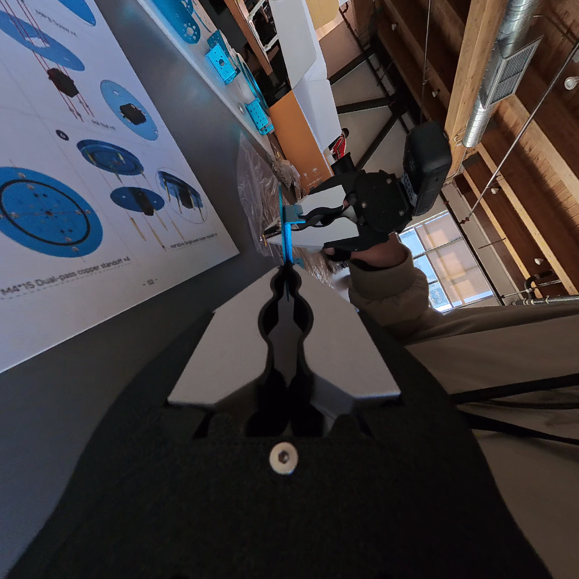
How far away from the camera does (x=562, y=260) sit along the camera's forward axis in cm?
365.1

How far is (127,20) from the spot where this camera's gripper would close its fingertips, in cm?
27.2

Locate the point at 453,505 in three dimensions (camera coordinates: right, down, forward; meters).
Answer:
(0.029, 0.039, 0.043)

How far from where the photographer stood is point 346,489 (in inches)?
1.79

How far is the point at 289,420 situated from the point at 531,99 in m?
4.81

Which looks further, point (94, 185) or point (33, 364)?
point (94, 185)

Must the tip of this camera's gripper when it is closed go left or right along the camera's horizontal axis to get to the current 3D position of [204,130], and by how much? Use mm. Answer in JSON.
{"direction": "left", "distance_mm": 94}

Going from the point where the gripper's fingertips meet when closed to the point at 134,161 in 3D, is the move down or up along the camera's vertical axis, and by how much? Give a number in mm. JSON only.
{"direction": "up", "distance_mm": 68}

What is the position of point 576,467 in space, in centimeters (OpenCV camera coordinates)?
(19.1, 11.9, 16.2)

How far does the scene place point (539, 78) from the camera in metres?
2.99

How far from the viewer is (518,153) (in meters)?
3.97

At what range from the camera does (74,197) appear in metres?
0.11

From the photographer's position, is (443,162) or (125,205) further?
(443,162)

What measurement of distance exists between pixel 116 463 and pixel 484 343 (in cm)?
31.2

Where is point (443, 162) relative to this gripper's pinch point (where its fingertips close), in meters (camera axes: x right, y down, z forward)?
(0.120, -0.084, 0.036)

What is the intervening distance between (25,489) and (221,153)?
302mm

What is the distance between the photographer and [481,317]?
0.987 ft

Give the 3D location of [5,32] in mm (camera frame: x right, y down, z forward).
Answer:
(-134, -121, 115)

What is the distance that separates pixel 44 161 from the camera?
4.23 inches

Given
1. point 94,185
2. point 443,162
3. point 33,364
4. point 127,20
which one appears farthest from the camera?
point 127,20

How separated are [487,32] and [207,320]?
4534mm

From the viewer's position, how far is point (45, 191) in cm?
10.3

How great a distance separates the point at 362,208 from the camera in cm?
27.0

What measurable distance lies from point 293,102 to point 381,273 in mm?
539

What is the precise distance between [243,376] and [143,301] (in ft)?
0.27

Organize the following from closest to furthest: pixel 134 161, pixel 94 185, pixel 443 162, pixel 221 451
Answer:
pixel 221 451 < pixel 94 185 < pixel 134 161 < pixel 443 162

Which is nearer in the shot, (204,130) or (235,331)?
(235,331)
